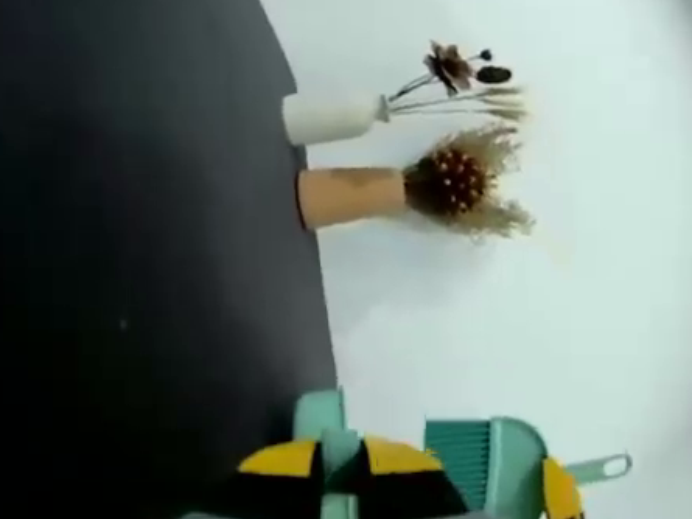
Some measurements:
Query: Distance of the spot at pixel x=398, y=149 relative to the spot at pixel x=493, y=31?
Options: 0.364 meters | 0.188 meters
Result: 0.364 meters
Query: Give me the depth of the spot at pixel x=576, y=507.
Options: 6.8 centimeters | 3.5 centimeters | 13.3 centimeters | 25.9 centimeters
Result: 13.3 centimeters
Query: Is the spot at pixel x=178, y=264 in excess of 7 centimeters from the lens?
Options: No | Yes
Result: Yes
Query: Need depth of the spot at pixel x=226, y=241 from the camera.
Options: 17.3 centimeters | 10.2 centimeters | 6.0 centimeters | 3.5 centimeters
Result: 17.3 centimeters
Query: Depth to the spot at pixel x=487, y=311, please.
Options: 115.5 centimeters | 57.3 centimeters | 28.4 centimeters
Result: 57.3 centimeters
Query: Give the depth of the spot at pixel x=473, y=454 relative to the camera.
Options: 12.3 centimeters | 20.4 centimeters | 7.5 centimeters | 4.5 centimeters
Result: 20.4 centimeters
